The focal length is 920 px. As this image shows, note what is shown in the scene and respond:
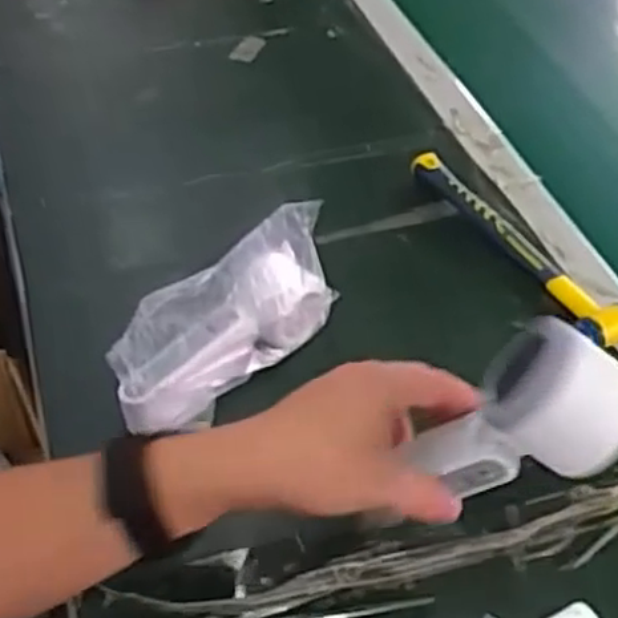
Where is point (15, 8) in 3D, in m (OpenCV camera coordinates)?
(-0.322, -0.329, 1.020)

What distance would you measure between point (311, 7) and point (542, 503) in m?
0.651

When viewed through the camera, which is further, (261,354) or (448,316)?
(448,316)

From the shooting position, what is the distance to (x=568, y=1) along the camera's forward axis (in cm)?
151.8

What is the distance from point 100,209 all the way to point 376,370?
18.81 inches

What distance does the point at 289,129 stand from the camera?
2.855 ft

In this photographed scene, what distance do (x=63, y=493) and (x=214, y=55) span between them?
24.19 inches

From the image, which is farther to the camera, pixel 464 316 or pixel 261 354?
pixel 464 316

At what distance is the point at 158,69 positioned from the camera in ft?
3.040

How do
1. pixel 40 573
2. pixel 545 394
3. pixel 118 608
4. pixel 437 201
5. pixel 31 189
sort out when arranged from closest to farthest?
pixel 545 394, pixel 40 573, pixel 118 608, pixel 437 201, pixel 31 189

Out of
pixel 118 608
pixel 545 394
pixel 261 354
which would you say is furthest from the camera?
pixel 261 354

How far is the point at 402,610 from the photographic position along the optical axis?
50.7cm

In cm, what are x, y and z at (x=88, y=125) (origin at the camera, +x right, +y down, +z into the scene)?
(-21.4, -17.8, 89.7)

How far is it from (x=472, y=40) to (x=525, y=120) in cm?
17.5

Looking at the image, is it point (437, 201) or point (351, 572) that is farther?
point (437, 201)

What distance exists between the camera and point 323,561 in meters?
0.539

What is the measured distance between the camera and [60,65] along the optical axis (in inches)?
37.19

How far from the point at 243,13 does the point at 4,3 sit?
0.875ft

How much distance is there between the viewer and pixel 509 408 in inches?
16.26

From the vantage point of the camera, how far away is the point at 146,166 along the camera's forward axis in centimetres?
86.9

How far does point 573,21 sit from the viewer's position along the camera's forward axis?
1530 millimetres

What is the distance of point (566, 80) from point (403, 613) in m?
1.284

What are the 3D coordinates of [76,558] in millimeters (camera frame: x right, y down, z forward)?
(-115, 124, 446)
